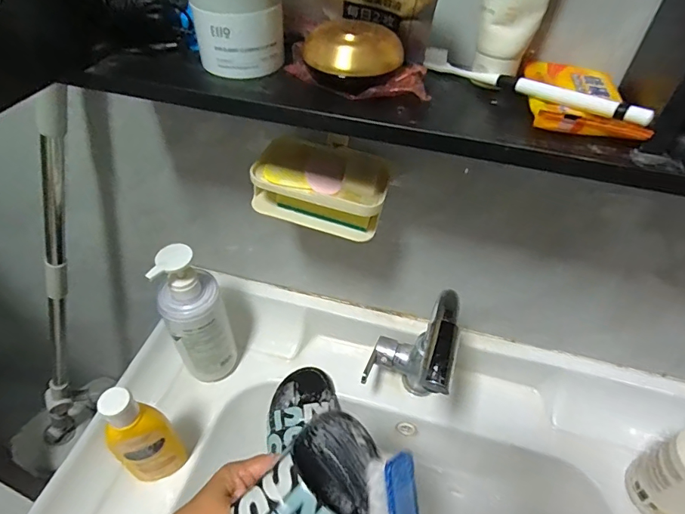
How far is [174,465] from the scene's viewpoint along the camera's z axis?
561 millimetres

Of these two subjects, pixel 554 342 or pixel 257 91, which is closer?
pixel 257 91

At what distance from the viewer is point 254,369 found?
2.240 ft

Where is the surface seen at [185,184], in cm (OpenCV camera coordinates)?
(-22.0, -10.2, 61.4)

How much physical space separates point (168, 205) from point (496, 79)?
49.5cm

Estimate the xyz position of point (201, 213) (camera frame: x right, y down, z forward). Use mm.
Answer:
(-208, -64, 645)

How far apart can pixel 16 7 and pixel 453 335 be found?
42.0cm

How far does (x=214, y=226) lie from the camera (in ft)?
2.142

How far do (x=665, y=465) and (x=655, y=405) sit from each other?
12.5 cm

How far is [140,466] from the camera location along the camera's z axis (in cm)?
52.6

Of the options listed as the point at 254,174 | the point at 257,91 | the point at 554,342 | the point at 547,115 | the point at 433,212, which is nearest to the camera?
the point at 547,115

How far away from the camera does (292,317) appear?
2.296 feet

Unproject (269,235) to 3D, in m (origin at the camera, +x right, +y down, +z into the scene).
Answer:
(-0.107, -0.031, 0.638)

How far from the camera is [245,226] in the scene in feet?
2.104

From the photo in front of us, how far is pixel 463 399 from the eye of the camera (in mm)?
647

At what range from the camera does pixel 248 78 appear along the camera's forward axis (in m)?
0.360

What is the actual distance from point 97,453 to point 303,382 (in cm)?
27.9

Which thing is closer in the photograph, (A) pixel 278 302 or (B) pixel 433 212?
(B) pixel 433 212

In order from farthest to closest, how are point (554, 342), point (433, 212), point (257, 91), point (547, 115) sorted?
point (554, 342)
point (433, 212)
point (257, 91)
point (547, 115)

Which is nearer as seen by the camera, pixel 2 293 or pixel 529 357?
pixel 529 357

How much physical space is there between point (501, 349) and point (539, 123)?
16.35 inches

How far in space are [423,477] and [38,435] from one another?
37.84 inches

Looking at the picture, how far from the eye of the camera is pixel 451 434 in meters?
0.643
